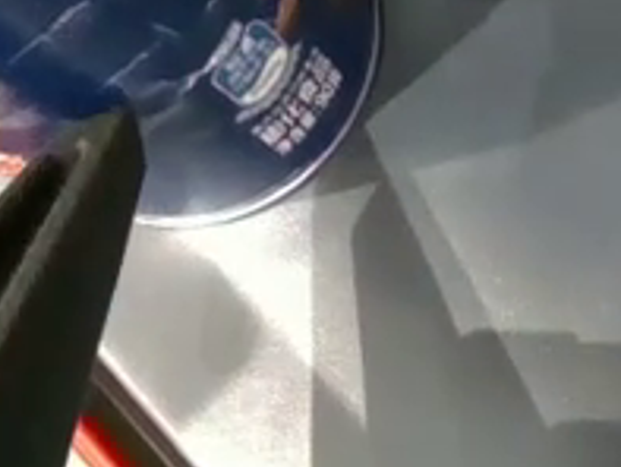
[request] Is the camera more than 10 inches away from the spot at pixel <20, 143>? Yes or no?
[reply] No.
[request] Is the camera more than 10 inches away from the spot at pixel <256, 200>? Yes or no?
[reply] No.
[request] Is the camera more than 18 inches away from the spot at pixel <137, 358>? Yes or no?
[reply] No.
